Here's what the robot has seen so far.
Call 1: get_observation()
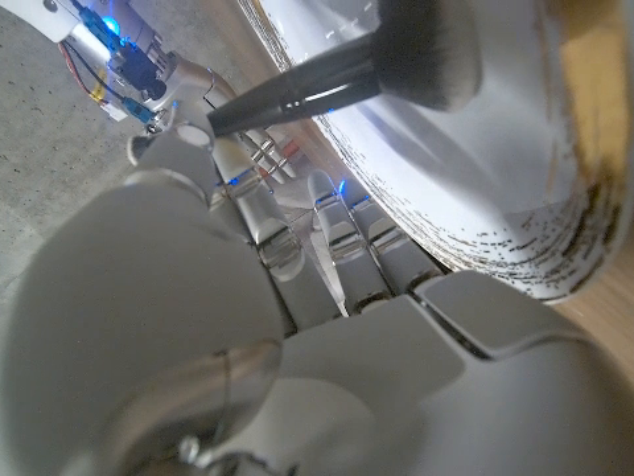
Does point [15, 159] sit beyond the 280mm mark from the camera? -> yes
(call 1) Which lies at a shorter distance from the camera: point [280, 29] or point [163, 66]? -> point [280, 29]
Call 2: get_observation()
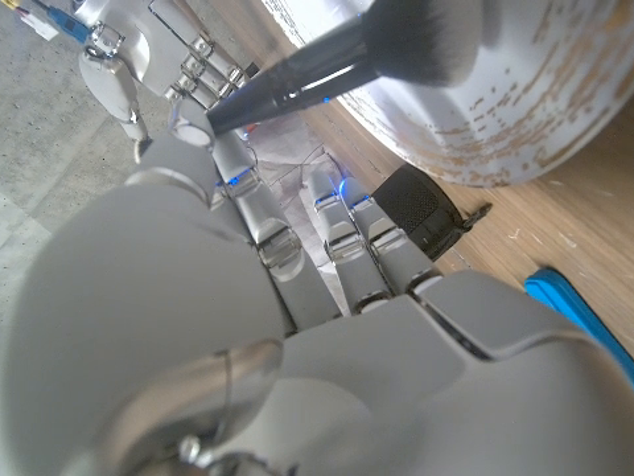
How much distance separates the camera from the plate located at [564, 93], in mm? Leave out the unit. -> 67
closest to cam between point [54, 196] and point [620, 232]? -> point [620, 232]
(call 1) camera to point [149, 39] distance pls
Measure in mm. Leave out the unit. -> 278
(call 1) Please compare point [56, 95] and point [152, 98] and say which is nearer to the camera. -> point [152, 98]
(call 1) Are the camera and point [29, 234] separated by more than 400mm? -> yes
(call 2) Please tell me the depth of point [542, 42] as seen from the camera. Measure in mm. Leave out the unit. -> 69
